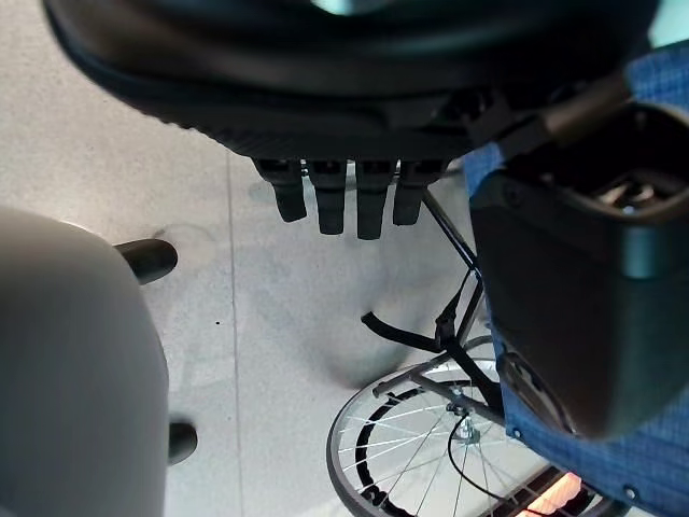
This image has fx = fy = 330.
Input: Depth of the point at (x=523, y=302) from the viewer, in centimeters?
Output: 7.7
Input: Depth of the point at (x=507, y=128) from the viewer, in centimeters?
Output: 6.5
Input: Depth of the point at (x=421, y=89) from the viewer, in centimeters?
Output: 6.7
Input: Depth of the point at (x=188, y=361) from the viewer, in centimeters?
Output: 60.6
Input: Depth of the point at (x=594, y=338) from the viewer, in centimeters?
Output: 6.7
Input: Depth of the point at (x=253, y=391) from the viewer, in centimeters?
Output: 66.4
Input: Find the distance between the point at (x=523, y=302) and the point at (x=253, y=391). (Unit: centimeters)
Output: 68.2
